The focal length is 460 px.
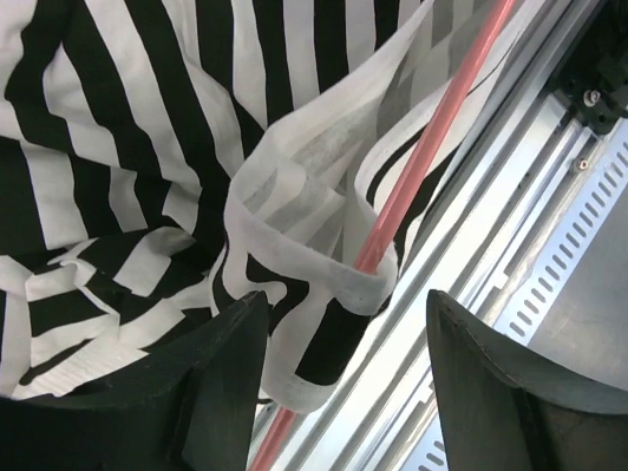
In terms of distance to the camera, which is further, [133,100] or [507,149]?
[507,149]

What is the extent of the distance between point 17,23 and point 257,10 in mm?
117

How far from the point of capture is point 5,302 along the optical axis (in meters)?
0.27

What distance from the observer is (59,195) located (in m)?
0.24

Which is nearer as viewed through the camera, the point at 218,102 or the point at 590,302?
the point at 218,102

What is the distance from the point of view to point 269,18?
10.45 inches

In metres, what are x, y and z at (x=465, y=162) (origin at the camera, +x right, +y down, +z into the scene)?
(0.115, -0.055, 0.343)

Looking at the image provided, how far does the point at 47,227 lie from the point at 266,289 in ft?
0.47

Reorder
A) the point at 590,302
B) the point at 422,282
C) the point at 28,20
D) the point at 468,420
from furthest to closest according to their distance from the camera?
the point at 590,302
the point at 422,282
the point at 28,20
the point at 468,420

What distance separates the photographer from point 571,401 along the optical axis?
63 mm

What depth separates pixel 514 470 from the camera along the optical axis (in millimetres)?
69

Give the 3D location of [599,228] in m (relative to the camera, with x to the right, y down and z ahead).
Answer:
(0.244, -0.006, 0.378)

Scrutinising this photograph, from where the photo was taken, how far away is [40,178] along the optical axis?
0.23 m

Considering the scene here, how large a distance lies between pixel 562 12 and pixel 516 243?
0.622 ft

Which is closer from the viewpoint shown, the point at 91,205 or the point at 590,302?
the point at 91,205

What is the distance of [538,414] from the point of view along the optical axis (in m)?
0.06

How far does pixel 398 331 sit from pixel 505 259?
0.346 feet

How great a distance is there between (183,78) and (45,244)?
0.379 ft

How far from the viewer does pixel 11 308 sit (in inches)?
10.58

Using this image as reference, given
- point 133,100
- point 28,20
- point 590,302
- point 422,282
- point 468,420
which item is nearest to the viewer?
point 468,420

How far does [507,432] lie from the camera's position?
72 mm

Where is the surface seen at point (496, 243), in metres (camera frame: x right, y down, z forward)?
(0.143, 0.007, 0.354)

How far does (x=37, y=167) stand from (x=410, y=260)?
0.778ft
